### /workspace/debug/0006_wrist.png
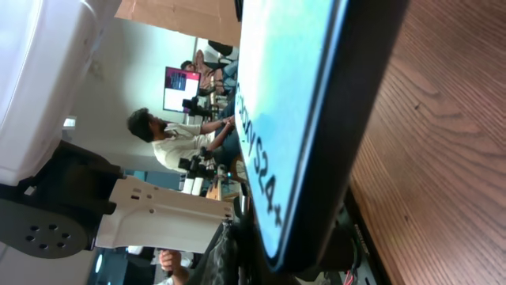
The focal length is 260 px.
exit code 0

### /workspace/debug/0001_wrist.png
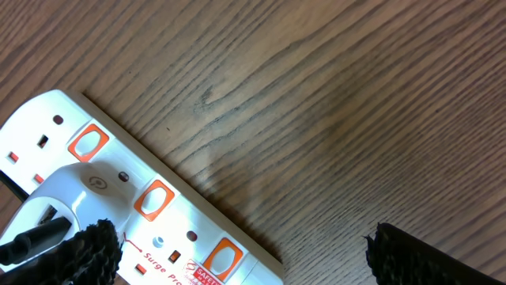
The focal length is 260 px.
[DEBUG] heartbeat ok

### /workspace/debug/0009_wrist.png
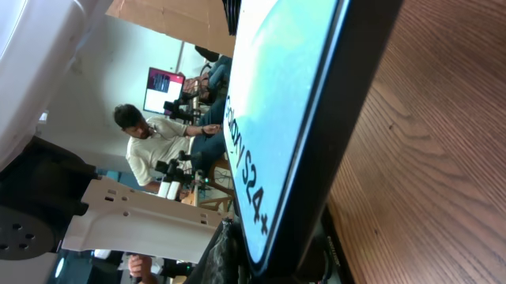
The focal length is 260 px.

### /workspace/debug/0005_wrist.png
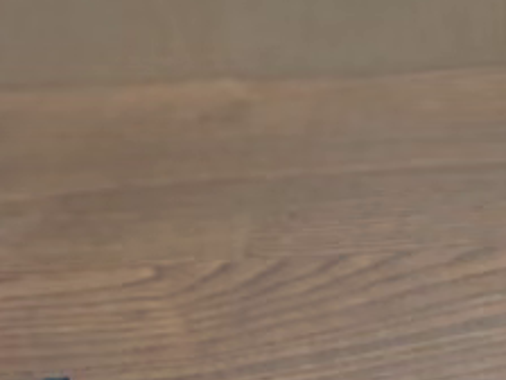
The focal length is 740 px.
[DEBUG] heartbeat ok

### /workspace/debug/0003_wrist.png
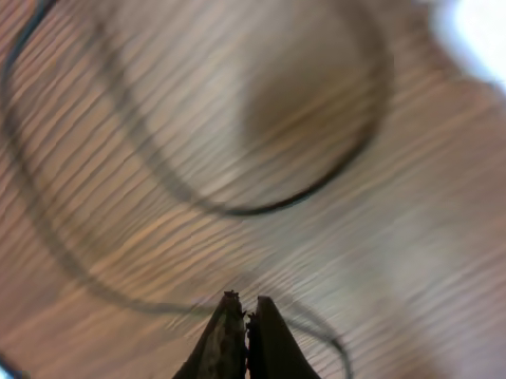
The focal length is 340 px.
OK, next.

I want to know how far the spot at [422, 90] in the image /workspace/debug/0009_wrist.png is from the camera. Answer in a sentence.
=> The depth of the spot at [422, 90] in the image /workspace/debug/0009_wrist.png is 326 mm.
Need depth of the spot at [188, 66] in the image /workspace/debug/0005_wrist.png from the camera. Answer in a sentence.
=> From the lens, the spot at [188, 66] in the image /workspace/debug/0005_wrist.png is about 622 mm away.
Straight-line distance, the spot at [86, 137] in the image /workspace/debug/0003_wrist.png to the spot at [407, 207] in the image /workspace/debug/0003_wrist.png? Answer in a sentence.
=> Taking depth into account, the spot at [86, 137] in the image /workspace/debug/0003_wrist.png and the spot at [407, 207] in the image /workspace/debug/0003_wrist.png are 224 mm apart.
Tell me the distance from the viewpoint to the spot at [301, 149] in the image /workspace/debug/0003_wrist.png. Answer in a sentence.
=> The photo places the spot at [301, 149] in the image /workspace/debug/0003_wrist.png at a depth of 226 mm.
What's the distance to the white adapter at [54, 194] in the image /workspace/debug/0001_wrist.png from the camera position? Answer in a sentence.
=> The white adapter at [54, 194] in the image /workspace/debug/0001_wrist.png is at a depth of 123 mm.
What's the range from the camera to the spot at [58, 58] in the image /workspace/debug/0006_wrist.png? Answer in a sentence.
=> Judging by eye, the spot at [58, 58] in the image /workspace/debug/0006_wrist.png is 170 mm from the camera.
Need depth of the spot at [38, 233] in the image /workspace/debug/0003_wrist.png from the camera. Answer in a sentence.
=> Along the camera's viewing axis, the spot at [38, 233] in the image /workspace/debug/0003_wrist.png is 260 mm out.
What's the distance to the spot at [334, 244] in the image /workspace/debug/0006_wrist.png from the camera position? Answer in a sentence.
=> The distance between the lens and the spot at [334, 244] in the image /workspace/debug/0006_wrist.png is 369 mm.
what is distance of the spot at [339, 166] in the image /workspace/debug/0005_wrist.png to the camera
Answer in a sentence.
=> The camera is separated from the spot at [339, 166] in the image /workspace/debug/0005_wrist.png by 480 mm.
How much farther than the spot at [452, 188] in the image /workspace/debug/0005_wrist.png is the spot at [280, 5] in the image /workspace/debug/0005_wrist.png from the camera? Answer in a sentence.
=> The extra depth of the spot at [280, 5] in the image /workspace/debug/0005_wrist.png over the spot at [452, 188] in the image /workspace/debug/0005_wrist.png is 145 mm.
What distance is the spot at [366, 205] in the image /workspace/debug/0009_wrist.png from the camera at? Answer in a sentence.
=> The photo places the spot at [366, 205] in the image /workspace/debug/0009_wrist.png at a depth of 370 mm.
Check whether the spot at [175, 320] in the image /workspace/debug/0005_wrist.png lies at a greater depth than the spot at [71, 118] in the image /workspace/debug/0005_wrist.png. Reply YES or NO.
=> NO
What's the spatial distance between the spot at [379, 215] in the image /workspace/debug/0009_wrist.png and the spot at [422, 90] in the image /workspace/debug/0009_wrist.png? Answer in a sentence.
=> Between the spot at [379, 215] in the image /workspace/debug/0009_wrist.png and the spot at [422, 90] in the image /workspace/debug/0009_wrist.png, the distance is 173 mm.
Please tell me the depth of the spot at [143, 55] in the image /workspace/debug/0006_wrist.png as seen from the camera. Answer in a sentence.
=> The distance from the camera to the spot at [143, 55] in the image /workspace/debug/0006_wrist.png comes out to 3328 mm.
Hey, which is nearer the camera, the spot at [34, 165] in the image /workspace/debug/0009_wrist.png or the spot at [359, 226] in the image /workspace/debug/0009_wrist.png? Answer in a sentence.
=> Between the spot at [359, 226] in the image /workspace/debug/0009_wrist.png and the spot at [34, 165] in the image /workspace/debug/0009_wrist.png, the nearer to the camera turns out to be the spot at [34, 165] in the image /workspace/debug/0009_wrist.png.
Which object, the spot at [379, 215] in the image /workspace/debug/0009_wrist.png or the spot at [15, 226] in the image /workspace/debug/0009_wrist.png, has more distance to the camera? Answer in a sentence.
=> From the camera's viewpoint, the farther of the spot at [379, 215] in the image /workspace/debug/0009_wrist.png and the spot at [15, 226] in the image /workspace/debug/0009_wrist.png is the spot at [379, 215] in the image /workspace/debug/0009_wrist.png.
